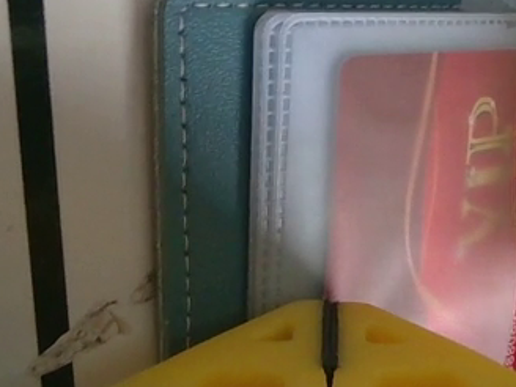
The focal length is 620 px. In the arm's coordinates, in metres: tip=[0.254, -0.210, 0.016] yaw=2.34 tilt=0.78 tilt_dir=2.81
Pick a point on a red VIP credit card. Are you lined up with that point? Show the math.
Red VIP credit card: at (444, 131)
Going straight down, the gripper lands at: (290, 311)
Error right in the picture: about 0.022 m
Error up in the picture: about 0.029 m
Picture right, in the arm's axes = (cos(yaw), sin(yaw)) = (cos(2.34), sin(2.34)) = (-0.696, 0.718)
Picture up, in the arm's axes = (-sin(yaw), cos(yaw)) = (-0.718, -0.696)
Move = error right * picture right + error up * picture up = 0.022 * (-0.696, 0.718) + 0.029 * (-0.718, -0.696) = (-0.036, -0.004) m
New position = tip + move = (0.254, -0.210) + (-0.036, -0.004) = (0.218, -0.214) m
Length of the move = sqrt((-0.036)^2 + (-0.004)^2) = 0.036 m
Lined up (within 0.02 m)? 0.036 >= 0.02, so no
